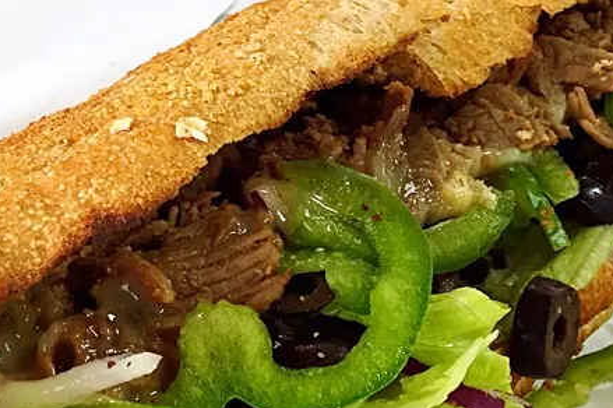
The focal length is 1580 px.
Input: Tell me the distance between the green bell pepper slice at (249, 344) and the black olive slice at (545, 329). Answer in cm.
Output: around 6.5 centimetres
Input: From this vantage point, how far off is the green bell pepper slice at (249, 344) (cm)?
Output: around 24.9 centimetres
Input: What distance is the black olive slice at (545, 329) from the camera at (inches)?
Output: around 11.2 inches
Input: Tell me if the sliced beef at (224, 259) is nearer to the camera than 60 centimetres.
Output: yes
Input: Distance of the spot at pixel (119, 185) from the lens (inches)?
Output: around 9.7 inches
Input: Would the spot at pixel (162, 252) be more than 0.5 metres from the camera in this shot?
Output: no
